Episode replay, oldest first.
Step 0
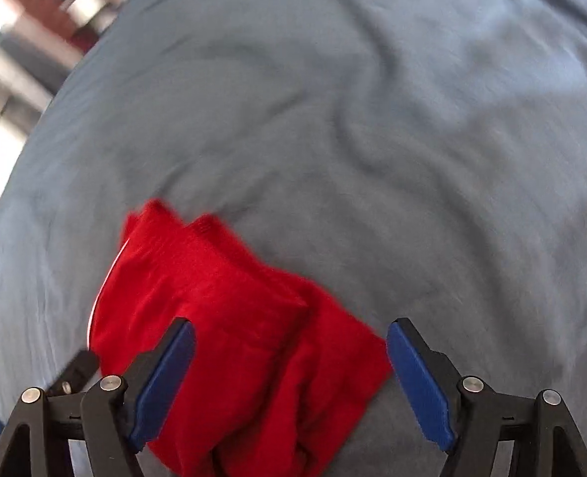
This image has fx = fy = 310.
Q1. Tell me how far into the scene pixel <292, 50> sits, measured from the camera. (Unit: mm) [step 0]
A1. 245 millimeters.

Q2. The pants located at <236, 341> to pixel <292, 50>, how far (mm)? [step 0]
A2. 248 millimeters.

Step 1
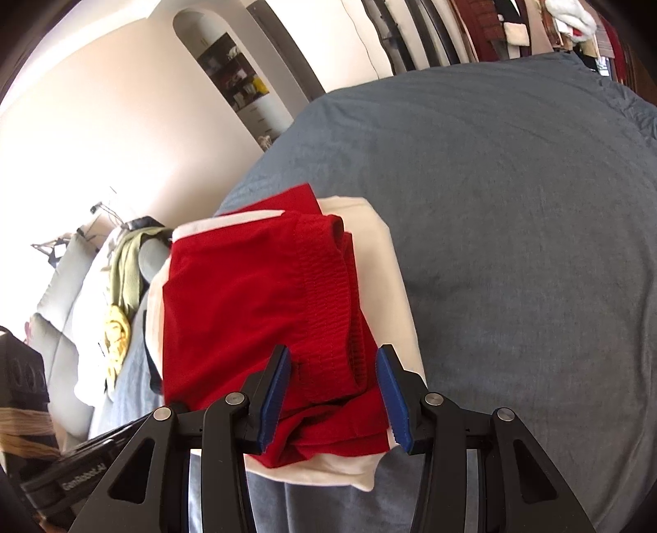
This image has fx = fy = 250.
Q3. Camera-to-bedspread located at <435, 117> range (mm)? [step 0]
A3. 162 millimeters.

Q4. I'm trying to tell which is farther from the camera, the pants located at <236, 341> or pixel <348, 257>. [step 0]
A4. Pixel <348, 257>.

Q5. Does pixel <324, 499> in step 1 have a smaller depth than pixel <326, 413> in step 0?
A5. No.

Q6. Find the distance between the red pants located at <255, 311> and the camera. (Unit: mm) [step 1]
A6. 143 millimeters.

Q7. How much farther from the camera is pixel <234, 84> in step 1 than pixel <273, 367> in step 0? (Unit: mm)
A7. 2396 millimeters.

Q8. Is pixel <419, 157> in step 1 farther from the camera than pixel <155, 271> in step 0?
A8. Yes.

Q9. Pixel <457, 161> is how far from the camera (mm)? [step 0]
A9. 148 millimeters.

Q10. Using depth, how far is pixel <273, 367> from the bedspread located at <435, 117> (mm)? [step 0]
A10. 167 millimeters.

